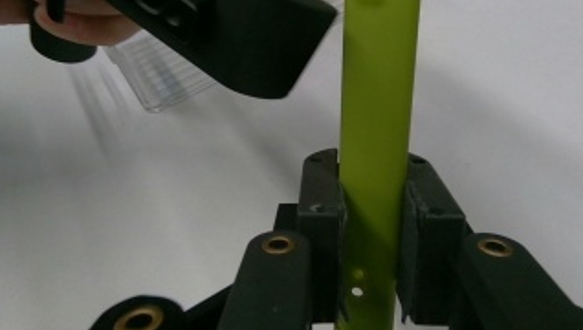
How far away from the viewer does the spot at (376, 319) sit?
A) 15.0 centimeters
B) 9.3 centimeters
B

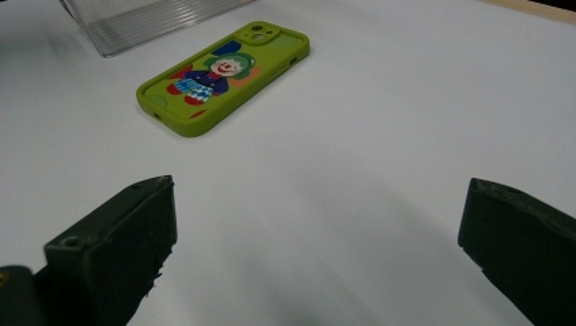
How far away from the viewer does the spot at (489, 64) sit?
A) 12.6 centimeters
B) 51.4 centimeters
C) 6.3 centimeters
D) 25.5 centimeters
D

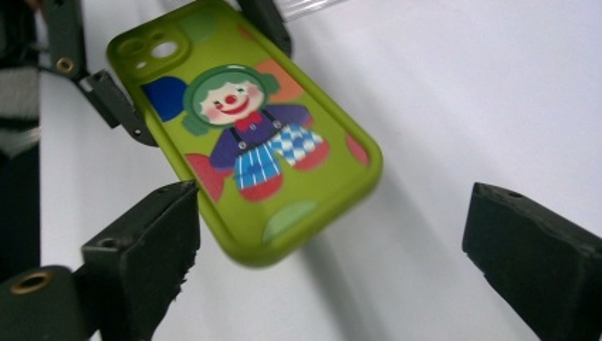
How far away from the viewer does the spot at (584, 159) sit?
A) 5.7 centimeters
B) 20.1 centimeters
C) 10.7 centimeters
B

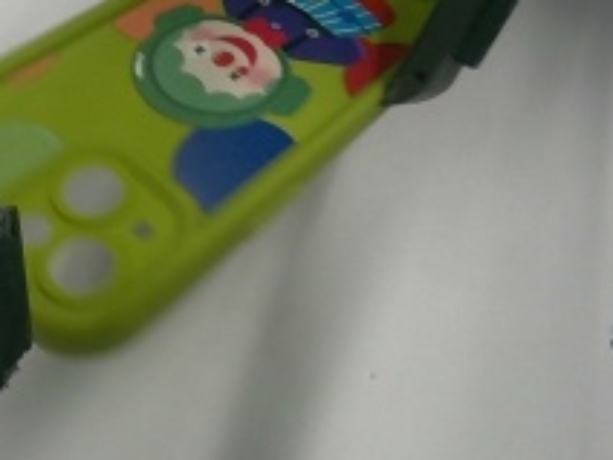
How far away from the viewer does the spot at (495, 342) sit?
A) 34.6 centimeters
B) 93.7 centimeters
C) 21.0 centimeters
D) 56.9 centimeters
C

